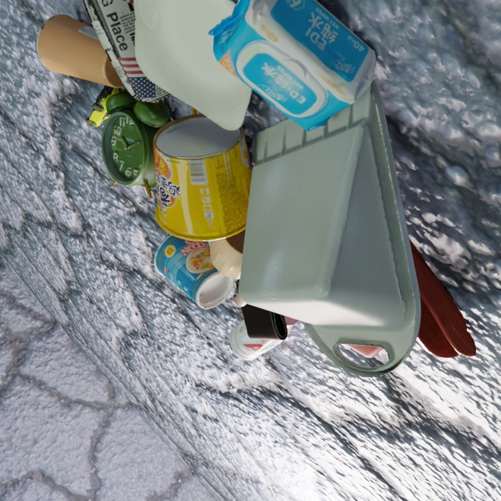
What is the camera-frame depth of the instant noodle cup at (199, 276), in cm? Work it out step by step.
Opposite edges: (163, 241), (230, 296)
True span across the line of sight ≈ 13.7 cm
Apparent span = √((230 − 163)² + (296 − 241)²) = 87 px
Focal length ≈ 640 px
Depth = focal length × true span ÷ apparent span = 640 × 13.7 ÷ 87 = 100.8 cm
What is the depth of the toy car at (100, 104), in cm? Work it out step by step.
Opposite edges: (111, 87), (92, 126)
True span across the line of sight ≈ 6.6 cm
Apparent span = √((111 − 92)² + (126 − 87)²) = 43 px
Depth = focal length × true span ÷ apparent span = 640 × 6.6 ÷ 43 = 98.2 cm
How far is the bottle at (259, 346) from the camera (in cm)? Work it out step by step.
Opposite edges: (232, 329), (296, 324)
True span across the line of sight ≈ 10.5 cm
Apparent span = √((296 − 232)² + (329 − 324)²) = 64 px
Depth = focal length × true span ÷ apparent span = 640 × 10.5 ÷ 64 = 105.0 cm
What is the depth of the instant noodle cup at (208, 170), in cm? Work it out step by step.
Opposite edges: (200, 114), (200, 241)
True span across the line of sight ≈ 15.5 cm
Apparent span = 241 − 114 = 127 px
Depth = focal length × true span ÷ apparent span = 640 × 15.5 ÷ 127 = 78.1 cm
